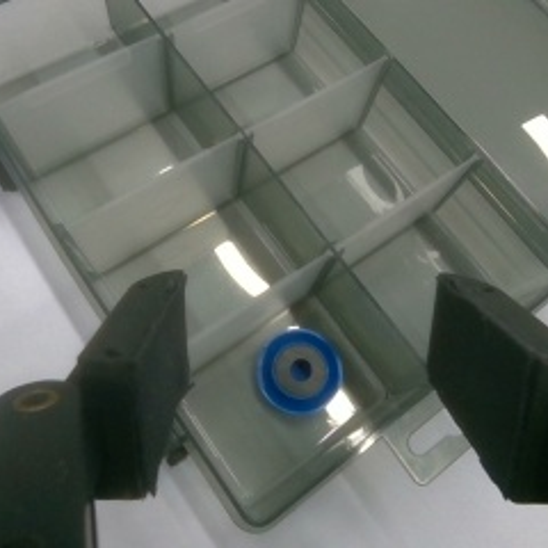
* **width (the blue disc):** 2.7 centimetres.
